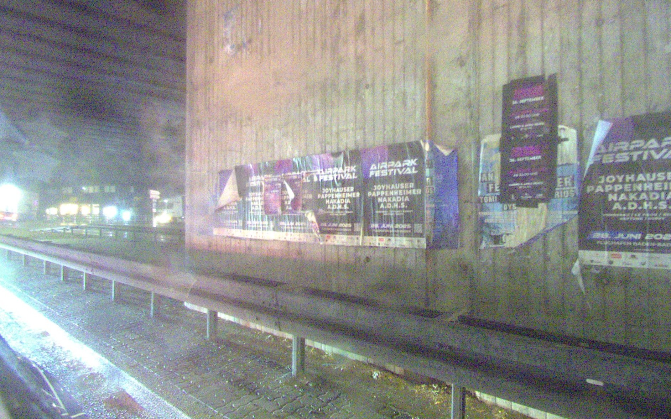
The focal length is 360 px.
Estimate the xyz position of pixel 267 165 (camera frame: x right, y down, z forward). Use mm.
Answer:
(-740, -469, 3841)

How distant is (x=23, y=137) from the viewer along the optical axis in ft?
53.5

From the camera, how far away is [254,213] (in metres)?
4.08

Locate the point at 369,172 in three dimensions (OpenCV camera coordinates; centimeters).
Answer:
(30, -32, 310)

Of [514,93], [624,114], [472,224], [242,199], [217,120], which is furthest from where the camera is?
[217,120]

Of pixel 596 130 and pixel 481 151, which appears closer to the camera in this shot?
pixel 596 130

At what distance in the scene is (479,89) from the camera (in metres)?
2.53

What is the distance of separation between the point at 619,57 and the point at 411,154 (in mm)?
1351

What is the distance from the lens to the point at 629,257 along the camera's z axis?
202 centimetres

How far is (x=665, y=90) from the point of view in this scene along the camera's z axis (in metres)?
1.94

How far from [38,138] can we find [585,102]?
21345mm

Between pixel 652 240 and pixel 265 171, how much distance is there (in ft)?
10.8

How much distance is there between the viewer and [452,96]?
2.69 metres

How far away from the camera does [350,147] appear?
10.5 feet

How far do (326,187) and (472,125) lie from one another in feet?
4.56

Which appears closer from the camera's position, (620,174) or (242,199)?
(620,174)

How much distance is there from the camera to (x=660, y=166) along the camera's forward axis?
6.34 feet

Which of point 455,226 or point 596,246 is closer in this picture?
point 596,246

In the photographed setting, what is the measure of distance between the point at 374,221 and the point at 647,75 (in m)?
1.93

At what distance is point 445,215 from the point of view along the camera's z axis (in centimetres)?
274

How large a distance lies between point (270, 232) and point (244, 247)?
0.49 m

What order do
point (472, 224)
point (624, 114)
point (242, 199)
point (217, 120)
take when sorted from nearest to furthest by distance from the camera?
point (624, 114) < point (472, 224) < point (242, 199) < point (217, 120)

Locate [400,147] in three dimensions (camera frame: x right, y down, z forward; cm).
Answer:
(53, -50, 292)
